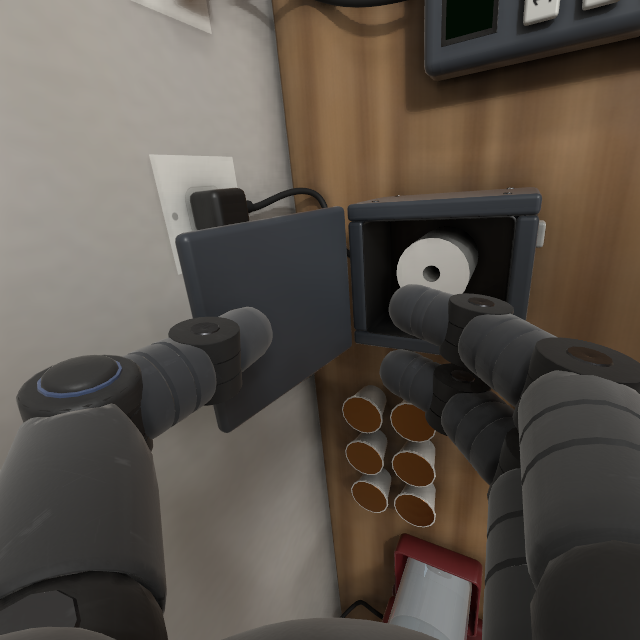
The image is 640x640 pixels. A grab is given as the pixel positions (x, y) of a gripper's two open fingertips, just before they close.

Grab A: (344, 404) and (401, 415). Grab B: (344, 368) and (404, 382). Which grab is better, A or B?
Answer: A

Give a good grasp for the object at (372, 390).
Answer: [[345, 384], [396, 418]]

